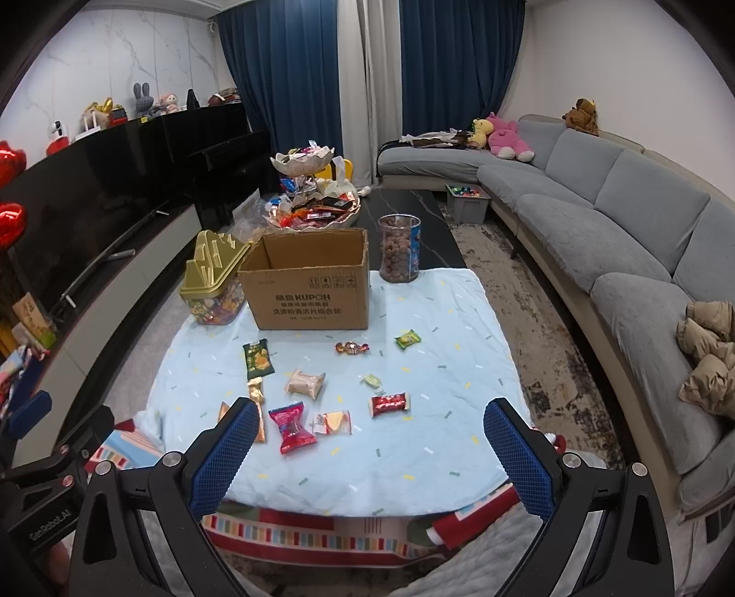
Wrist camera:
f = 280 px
depth order the point at x=475, y=105 vs the point at x=210, y=472 - farther - the point at x=475, y=105
the point at x=237, y=306 camera depth - 2 ft
which farther the point at x=237, y=338 vs the point at x=465, y=154 - the point at x=465, y=154
